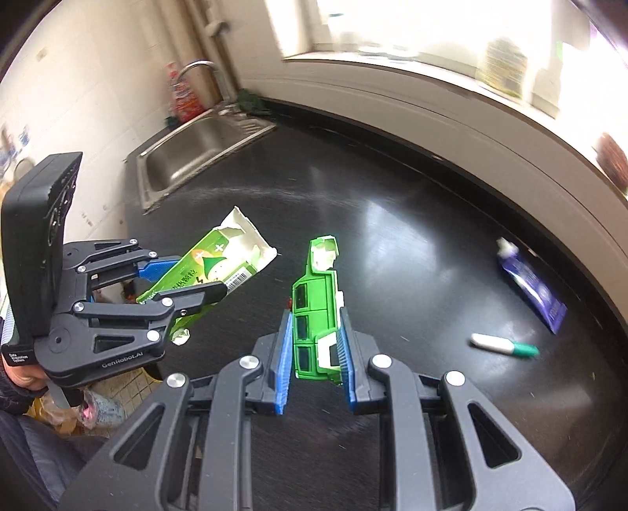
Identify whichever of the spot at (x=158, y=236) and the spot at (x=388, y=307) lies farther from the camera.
spot at (x=158, y=236)
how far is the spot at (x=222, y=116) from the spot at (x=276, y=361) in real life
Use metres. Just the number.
0.884
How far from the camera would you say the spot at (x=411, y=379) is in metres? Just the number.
0.066
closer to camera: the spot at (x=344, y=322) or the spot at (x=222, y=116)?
spot at (x=344, y=322)
